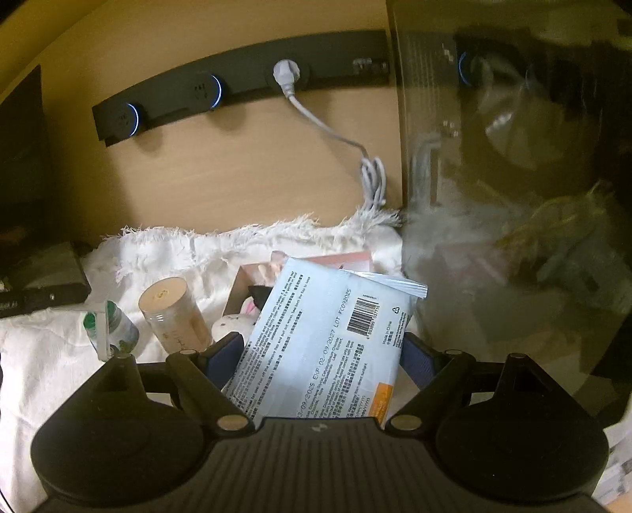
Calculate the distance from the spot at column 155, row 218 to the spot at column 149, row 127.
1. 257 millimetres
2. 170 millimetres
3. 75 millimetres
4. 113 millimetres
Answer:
2
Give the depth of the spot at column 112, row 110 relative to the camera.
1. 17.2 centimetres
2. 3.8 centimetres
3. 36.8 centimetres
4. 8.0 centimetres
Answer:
3
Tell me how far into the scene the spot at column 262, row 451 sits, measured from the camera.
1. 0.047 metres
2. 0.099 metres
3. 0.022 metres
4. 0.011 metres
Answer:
1
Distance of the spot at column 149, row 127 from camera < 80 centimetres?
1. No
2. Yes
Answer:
2
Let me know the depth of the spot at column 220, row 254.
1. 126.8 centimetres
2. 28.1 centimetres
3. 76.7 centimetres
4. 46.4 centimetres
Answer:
4
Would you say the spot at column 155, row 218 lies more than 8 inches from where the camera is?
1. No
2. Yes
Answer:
2
